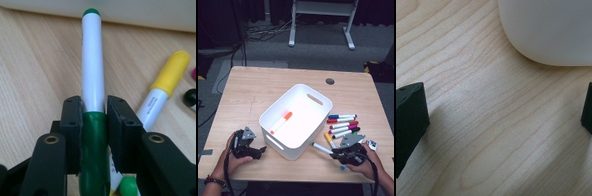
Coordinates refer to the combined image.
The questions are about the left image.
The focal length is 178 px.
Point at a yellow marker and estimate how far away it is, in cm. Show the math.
Location: (164, 91)
Endpoints: (152, 83), (171, 94)
Span in pixels = √((171 - 152)² + (94 - 83)²) = 22 px
Physical span ≈ 1.6 cm
Depth = focal length × physical span / span in pixels = 178 × 1.6 / 22 = 12.9 cm
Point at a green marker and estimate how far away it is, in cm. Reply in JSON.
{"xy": [92, 73], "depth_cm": 11.7}
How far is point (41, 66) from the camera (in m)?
0.16
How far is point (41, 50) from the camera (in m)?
0.16
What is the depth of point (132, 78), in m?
0.16
